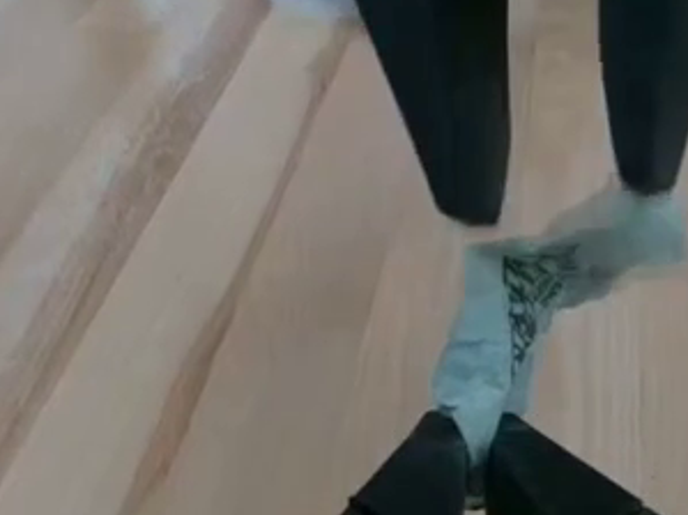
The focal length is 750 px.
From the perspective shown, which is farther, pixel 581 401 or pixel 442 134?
pixel 581 401

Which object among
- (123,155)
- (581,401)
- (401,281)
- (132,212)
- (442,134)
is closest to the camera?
(442,134)

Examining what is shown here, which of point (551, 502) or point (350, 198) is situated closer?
point (551, 502)

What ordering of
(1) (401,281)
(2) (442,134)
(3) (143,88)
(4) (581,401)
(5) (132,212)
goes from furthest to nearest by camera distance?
(3) (143,88) → (5) (132,212) → (1) (401,281) → (4) (581,401) → (2) (442,134)

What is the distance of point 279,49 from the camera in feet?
1.25

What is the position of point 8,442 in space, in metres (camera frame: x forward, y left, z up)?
(0.231, 0.102, -0.057)

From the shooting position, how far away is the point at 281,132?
0.33m

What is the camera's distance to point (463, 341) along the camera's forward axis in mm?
111

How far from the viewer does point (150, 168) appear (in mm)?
318

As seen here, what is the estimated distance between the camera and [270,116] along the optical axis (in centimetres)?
34.1

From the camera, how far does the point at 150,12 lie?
408mm

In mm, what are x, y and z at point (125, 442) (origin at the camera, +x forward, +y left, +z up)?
(229, 66, -57)

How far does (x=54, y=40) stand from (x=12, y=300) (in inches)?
6.87

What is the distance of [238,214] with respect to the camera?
0.977ft

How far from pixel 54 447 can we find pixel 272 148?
0.504 ft

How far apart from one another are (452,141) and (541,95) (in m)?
0.27

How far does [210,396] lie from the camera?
23.9 cm

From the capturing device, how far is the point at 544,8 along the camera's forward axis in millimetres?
403

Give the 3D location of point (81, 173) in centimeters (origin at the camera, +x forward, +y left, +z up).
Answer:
(31.8, 10.7, 3.4)

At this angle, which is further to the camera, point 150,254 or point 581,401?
point 150,254

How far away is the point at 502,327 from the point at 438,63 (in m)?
0.04

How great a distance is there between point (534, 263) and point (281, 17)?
0.32 meters

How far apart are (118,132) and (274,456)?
0.583ft
